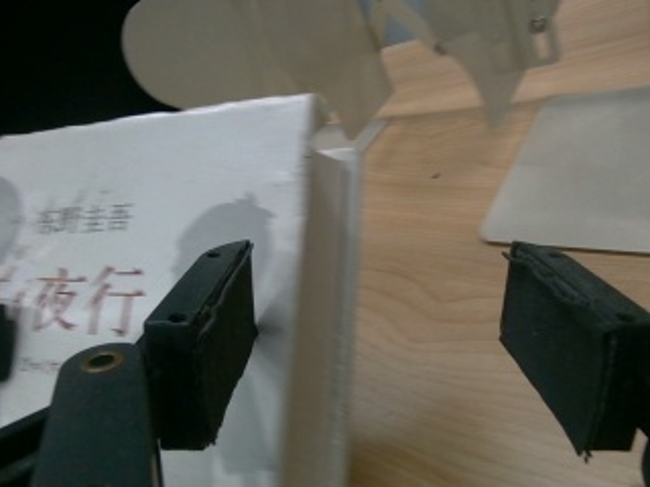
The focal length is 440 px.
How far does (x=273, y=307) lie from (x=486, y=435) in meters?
0.11

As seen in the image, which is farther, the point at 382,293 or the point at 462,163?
the point at 462,163

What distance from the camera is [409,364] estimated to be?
0.20m

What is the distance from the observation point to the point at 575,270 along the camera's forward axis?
7.9 centimetres

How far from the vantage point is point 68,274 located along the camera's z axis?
0.14 metres

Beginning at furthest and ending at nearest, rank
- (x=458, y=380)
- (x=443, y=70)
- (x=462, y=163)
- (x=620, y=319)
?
(x=443, y=70), (x=462, y=163), (x=458, y=380), (x=620, y=319)

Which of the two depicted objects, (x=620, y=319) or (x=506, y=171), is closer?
(x=620, y=319)

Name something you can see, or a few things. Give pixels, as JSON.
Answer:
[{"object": "cover", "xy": [118, 244]}]

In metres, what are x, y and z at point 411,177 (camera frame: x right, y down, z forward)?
(0.060, -0.046, 0.305)

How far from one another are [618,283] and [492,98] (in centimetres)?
12.8

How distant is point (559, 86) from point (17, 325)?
0.33 meters

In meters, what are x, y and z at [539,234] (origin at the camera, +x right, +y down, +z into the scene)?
(0.105, -0.004, 0.211)

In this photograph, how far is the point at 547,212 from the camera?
21.8 centimetres

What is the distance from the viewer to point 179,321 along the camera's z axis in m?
0.07

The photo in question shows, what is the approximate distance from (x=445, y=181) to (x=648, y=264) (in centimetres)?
13.0

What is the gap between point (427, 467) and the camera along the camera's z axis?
16.5 centimetres

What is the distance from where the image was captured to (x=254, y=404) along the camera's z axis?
9.6 centimetres

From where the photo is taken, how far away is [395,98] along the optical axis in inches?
16.22
